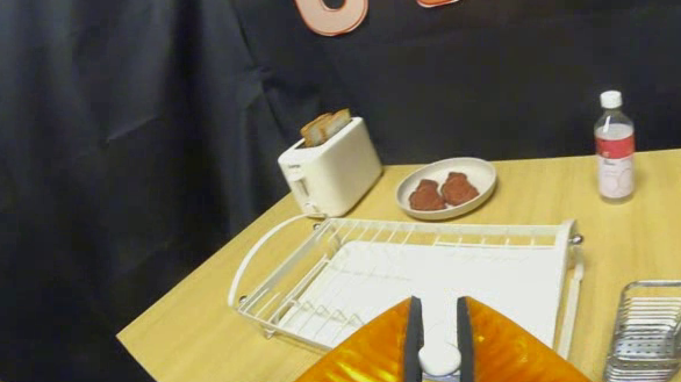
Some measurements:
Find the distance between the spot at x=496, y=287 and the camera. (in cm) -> 42.1 cm
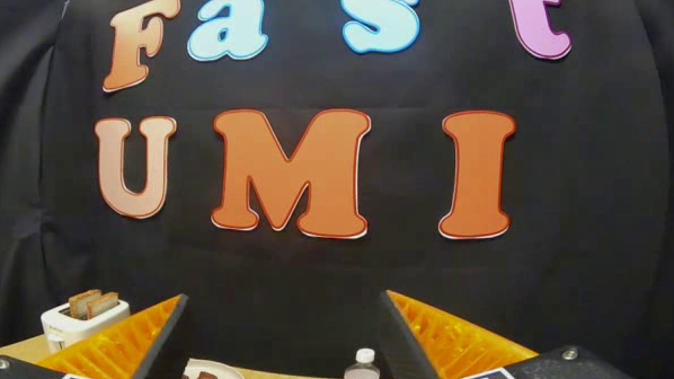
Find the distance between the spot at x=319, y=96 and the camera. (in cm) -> 74.5 cm
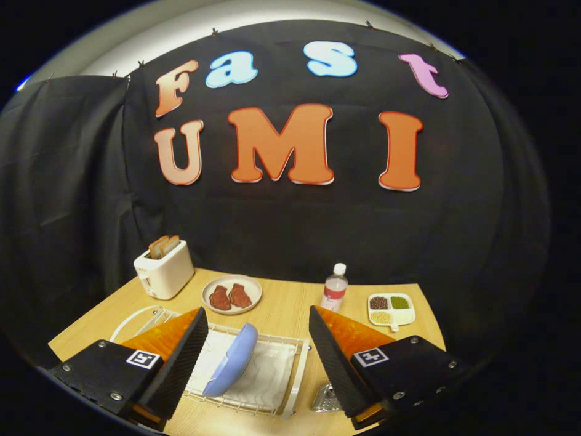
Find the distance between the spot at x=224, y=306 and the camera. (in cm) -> 49.6 cm
